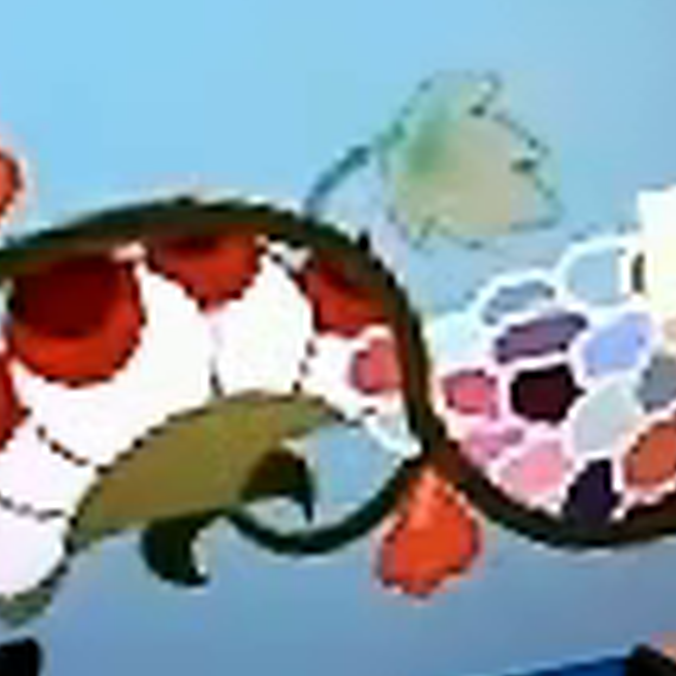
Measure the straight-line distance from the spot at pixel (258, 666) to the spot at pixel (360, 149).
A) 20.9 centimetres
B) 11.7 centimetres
B
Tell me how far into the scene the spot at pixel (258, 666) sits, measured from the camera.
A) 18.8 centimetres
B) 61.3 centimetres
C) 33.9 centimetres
C
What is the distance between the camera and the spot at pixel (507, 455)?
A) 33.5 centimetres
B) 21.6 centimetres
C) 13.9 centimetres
A
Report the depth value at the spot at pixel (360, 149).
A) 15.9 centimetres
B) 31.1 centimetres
B
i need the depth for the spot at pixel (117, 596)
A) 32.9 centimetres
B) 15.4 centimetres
A
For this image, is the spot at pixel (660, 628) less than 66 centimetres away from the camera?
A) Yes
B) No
A
